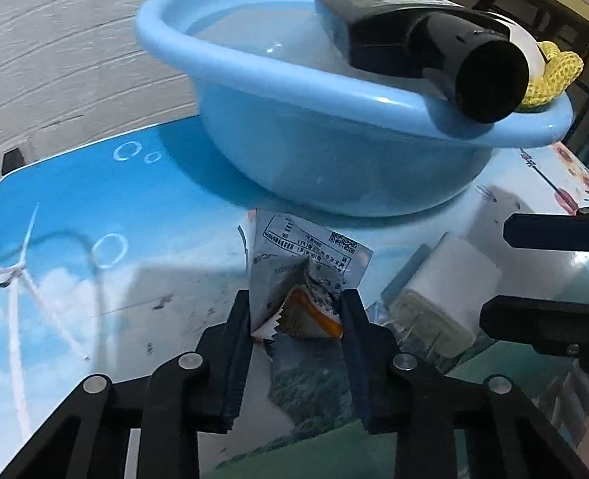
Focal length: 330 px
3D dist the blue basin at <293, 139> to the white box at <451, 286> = 9 cm
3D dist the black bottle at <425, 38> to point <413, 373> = 9 cm
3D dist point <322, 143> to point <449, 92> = 5 cm
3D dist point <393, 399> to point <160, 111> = 69 cm
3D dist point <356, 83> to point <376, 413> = 8 cm
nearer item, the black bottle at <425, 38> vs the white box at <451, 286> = The black bottle
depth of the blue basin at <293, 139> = 11 cm
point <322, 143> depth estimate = 11 cm
